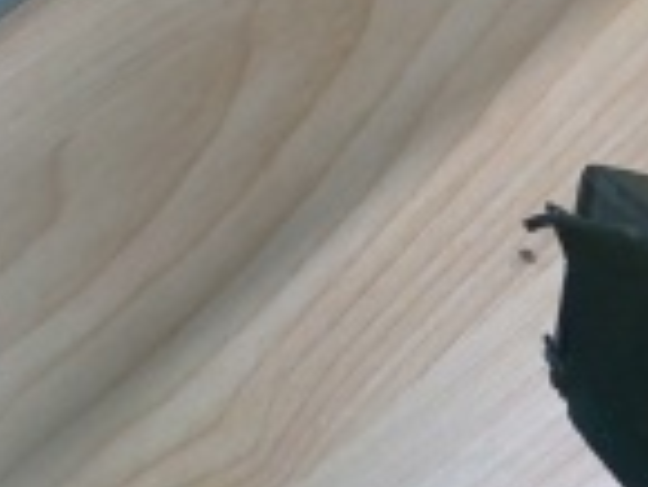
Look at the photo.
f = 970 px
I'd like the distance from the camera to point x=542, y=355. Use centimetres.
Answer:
20.7 cm.
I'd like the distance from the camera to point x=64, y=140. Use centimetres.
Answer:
20.2 cm.
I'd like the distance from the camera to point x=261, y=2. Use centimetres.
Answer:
21.8 cm.
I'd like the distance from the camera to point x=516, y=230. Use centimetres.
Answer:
21.3 cm.
